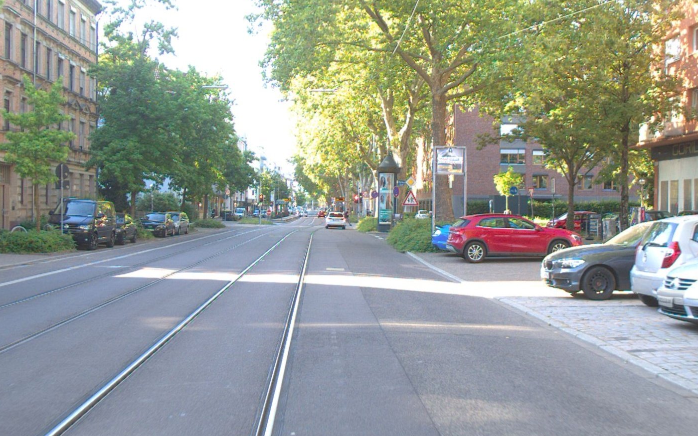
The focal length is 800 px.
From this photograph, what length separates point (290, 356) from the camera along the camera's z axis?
8550 mm

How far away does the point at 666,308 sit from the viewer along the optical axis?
11.5m

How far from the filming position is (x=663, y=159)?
41.3 m

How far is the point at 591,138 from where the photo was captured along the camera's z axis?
137 ft

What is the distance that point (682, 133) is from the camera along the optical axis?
3857cm

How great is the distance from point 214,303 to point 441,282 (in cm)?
708

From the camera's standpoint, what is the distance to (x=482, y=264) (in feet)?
81.3

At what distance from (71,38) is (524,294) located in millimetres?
42470

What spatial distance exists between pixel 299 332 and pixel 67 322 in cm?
315

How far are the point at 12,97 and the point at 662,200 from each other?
111 ft

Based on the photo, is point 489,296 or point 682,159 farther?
point 682,159

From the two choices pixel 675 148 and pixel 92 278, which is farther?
pixel 675 148

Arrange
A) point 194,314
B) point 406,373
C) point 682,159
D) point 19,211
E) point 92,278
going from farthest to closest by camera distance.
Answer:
point 19,211 → point 682,159 → point 92,278 → point 194,314 → point 406,373

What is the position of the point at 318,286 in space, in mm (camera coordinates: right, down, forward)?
(-616, 1316, 16204)

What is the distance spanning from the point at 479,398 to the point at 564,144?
38.0 metres

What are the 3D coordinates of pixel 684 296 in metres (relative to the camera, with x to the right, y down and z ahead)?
(4.44, 0.99, 10.72)

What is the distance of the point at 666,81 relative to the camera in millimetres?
35624

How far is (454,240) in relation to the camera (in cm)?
2613

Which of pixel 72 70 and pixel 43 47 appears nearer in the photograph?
pixel 43 47

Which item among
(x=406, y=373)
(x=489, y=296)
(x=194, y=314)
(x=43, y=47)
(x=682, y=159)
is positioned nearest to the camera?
(x=406, y=373)

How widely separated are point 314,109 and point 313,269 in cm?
3819

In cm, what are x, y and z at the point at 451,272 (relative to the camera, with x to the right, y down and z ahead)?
(285, 143, 2232)

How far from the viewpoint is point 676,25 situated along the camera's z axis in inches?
1548
